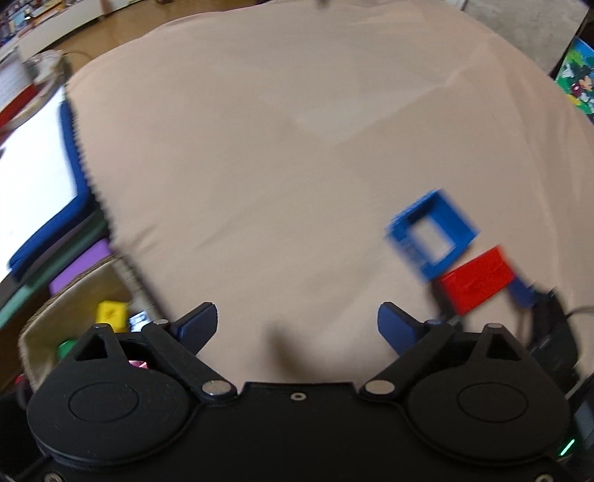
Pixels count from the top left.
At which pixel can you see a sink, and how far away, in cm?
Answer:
Sink not found
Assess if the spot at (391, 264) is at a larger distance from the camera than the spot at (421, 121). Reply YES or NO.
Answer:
NO
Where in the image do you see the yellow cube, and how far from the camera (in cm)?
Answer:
(110, 313), 28.8 centimeters
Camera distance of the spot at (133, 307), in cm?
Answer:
32.4
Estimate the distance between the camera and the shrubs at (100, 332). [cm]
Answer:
Not in frame
